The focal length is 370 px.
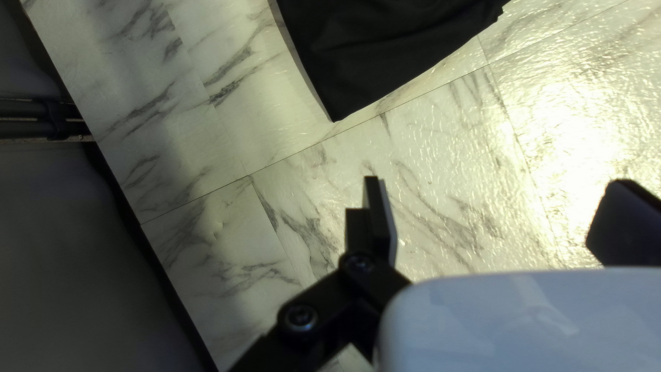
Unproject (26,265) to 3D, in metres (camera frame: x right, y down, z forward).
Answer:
(-0.288, 0.065, 0.355)

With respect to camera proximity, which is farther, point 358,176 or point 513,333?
point 358,176

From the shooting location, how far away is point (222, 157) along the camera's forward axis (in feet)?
1.503

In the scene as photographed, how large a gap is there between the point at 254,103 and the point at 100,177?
0.220 m

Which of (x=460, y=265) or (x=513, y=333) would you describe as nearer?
(x=513, y=333)

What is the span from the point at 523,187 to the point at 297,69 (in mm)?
295

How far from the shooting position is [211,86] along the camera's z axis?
446 millimetres

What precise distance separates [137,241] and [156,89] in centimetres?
19.3

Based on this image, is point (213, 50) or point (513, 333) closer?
point (513, 333)

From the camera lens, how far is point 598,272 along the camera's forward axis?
83 millimetres

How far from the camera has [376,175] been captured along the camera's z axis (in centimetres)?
45.0

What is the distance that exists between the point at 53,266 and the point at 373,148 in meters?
0.358

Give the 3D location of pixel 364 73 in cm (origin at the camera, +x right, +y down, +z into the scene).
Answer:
(3.5, -13.3, 40.8)

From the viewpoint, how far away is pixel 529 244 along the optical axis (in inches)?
17.75

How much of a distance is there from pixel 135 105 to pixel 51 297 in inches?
8.97

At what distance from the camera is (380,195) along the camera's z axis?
132mm

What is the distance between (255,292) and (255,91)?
24.9 cm

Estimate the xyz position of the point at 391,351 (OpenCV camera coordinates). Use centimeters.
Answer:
(1.1, 2.9, 7.2)

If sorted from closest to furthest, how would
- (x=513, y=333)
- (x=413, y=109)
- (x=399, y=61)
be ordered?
(x=513, y=333)
(x=399, y=61)
(x=413, y=109)

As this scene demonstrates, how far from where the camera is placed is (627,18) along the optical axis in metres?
0.405

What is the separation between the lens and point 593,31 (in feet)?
1.342

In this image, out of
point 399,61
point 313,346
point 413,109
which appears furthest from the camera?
point 413,109

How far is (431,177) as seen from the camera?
0.446 metres
